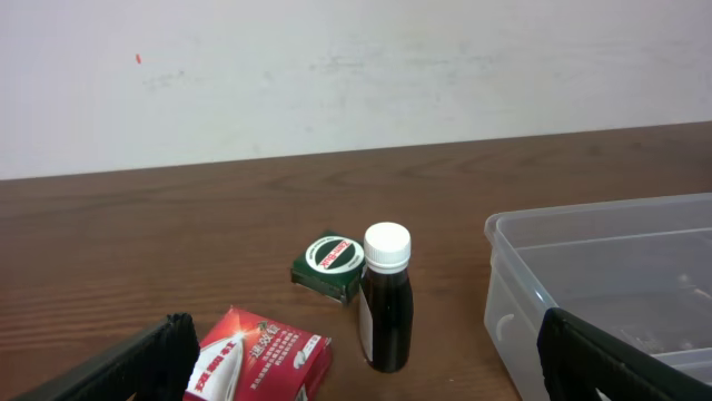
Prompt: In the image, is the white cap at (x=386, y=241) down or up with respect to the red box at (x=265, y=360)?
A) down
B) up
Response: B

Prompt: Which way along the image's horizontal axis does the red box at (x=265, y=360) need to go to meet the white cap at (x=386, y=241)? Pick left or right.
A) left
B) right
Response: B

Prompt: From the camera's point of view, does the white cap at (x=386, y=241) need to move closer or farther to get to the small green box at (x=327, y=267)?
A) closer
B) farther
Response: B

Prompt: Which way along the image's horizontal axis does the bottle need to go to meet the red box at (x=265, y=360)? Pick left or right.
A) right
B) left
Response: B

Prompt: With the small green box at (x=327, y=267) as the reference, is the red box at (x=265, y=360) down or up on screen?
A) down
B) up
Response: A

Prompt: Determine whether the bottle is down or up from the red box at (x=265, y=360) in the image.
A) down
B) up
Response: B

